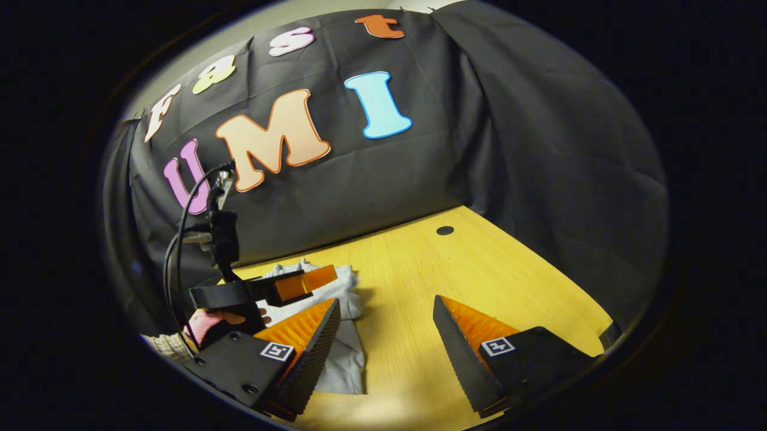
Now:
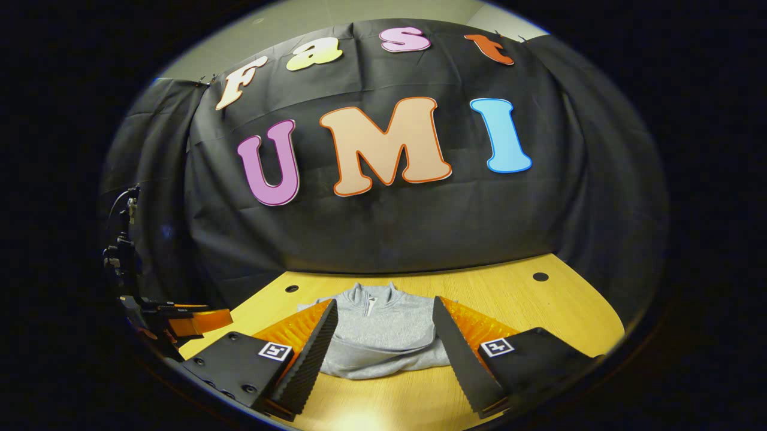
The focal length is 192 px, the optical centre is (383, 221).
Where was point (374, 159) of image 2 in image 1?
[261, 154]
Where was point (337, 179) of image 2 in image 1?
[237, 178]
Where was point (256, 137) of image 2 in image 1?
[174, 160]
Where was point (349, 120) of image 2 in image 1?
[237, 127]
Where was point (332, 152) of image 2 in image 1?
[229, 157]
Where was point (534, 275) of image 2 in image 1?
[438, 230]
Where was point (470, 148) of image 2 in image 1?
[346, 123]
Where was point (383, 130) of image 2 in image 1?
[265, 128]
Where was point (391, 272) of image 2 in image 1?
[305, 249]
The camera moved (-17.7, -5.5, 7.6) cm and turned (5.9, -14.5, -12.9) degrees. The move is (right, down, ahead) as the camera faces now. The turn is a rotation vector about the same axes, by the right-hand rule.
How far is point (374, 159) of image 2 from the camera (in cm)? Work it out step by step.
Same point in image 1: (261, 154)
Lens distortion: too large to triangulate
Depth ≈ 55.0 cm
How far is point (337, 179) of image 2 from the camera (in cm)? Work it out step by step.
Same point in image 1: (237, 178)
Lens distortion: too large to triangulate
Depth ≈ 57.1 cm
